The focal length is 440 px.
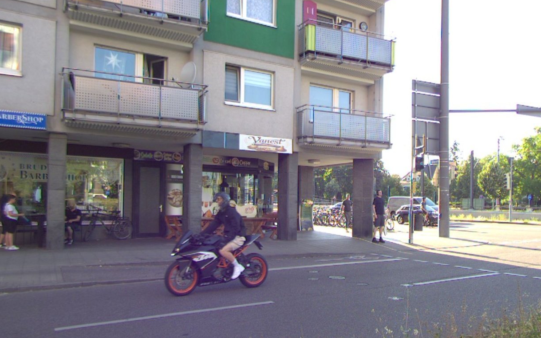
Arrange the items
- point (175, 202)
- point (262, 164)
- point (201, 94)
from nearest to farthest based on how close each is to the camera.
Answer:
point (201, 94) → point (175, 202) → point (262, 164)

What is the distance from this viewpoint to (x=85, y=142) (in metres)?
15.4

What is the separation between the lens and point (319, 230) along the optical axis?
62.9ft

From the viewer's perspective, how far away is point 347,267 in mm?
9898

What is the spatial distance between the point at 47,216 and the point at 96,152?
3594 mm

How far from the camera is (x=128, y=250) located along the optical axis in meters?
11.7

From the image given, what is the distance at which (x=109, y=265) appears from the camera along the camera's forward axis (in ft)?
32.1

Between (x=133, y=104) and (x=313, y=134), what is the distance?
19.9 feet

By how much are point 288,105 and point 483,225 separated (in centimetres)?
1587

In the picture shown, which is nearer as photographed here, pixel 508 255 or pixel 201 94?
pixel 508 255

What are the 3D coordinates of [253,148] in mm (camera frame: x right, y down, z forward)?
(-598, -706, 16410)

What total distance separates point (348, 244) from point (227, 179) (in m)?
11.3

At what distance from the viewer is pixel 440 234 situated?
1830 centimetres

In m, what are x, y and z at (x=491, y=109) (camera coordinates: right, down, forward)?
(10.92, -2.85, 20.89)

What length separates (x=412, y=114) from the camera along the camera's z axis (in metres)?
19.4

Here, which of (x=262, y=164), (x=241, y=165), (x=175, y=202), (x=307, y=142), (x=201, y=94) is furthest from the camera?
(x=262, y=164)

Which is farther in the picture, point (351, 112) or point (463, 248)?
point (351, 112)

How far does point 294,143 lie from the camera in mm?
15754

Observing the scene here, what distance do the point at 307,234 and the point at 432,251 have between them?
5.16m

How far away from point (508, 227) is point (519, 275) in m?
17.3

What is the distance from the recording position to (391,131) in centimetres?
1634

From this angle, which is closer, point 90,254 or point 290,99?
point 90,254

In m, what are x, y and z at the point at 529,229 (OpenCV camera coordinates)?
(13.41, 3.01, 21.50)
